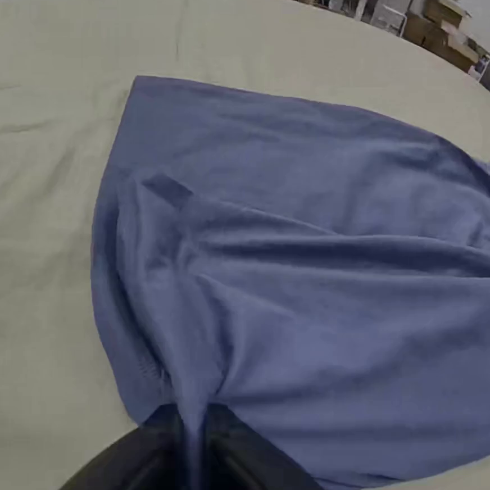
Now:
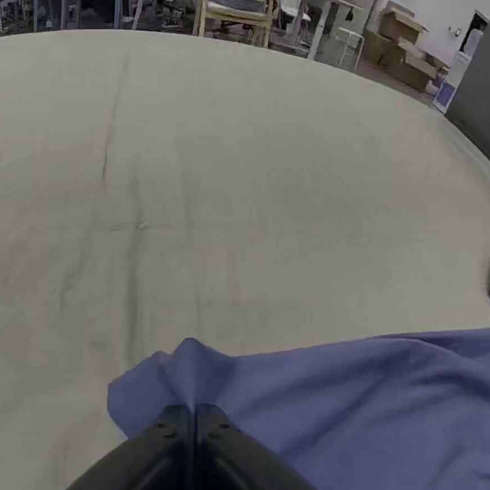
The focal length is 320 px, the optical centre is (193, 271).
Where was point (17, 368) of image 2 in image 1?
[108, 147]
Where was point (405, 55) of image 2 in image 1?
[448, 38]
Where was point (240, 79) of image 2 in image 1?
[287, 20]
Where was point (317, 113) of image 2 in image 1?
[357, 49]
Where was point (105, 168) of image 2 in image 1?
[179, 53]
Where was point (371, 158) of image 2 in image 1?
[405, 83]
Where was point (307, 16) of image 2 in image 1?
out of view
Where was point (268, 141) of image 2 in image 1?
[315, 56]
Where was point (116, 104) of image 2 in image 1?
[182, 22]
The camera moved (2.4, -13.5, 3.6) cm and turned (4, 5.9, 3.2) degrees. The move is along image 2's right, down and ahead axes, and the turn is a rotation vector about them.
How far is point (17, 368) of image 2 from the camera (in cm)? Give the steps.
Match in image 1: (108, 147)
Lens distortion: too large to triangulate
Estimated depth ≈ 18.3 cm
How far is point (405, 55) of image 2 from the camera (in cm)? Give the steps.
Match in image 1: (448, 38)
Lens distortion: too large to triangulate
Estimated depth ≈ 325.4 cm
